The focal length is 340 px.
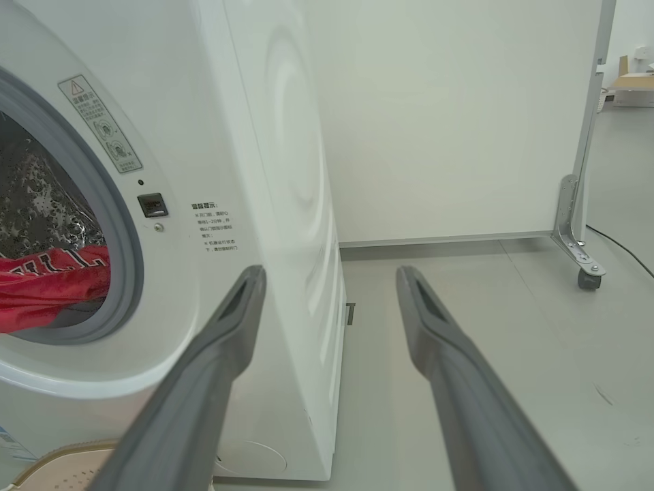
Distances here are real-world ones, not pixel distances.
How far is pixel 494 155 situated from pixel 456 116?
126 millimetres

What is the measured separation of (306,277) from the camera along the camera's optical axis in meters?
0.385

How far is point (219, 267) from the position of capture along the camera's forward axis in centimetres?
26.7

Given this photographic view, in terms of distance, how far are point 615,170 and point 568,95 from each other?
799mm

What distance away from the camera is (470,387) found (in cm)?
6.4

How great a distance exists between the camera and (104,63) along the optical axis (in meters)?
0.199

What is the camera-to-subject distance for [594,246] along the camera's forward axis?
2.774ft

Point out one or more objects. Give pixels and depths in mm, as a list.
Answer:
- white partition panel (461, 116): 713 mm
- caster (586, 277): 701 mm

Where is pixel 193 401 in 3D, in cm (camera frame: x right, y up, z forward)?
(-2.4, -2.8, 6.0)

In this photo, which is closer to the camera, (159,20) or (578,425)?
(159,20)

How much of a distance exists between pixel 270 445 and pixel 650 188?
53.35 inches

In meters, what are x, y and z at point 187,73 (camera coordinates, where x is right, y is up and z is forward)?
(-0.085, 0.105, 0.200)

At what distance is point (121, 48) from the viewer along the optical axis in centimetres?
19.5

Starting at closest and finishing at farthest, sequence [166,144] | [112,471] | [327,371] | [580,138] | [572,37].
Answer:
[112,471]
[166,144]
[327,371]
[572,37]
[580,138]

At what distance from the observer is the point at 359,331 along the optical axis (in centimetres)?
70.0

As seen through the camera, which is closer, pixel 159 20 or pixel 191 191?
pixel 159 20

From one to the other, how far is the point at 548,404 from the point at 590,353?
14.5cm

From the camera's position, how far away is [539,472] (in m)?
0.050
